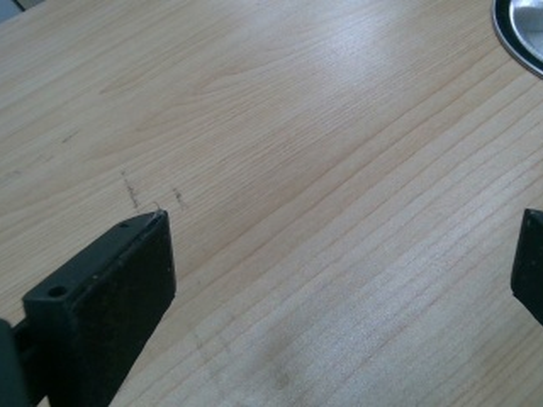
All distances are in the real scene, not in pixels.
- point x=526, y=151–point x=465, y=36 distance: 3.3 inches.
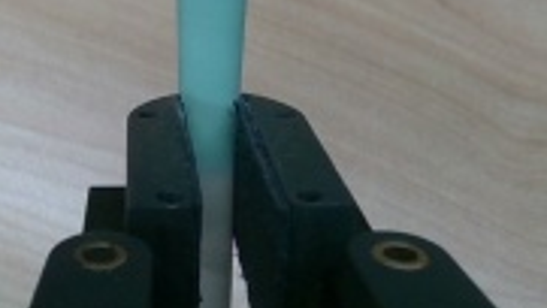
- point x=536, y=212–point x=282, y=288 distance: 6.7 inches.
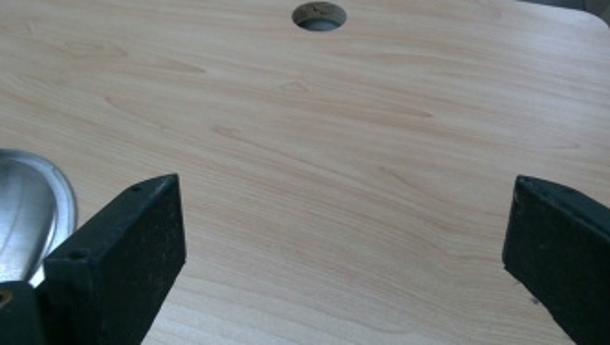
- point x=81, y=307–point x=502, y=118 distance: 11.2 inches.
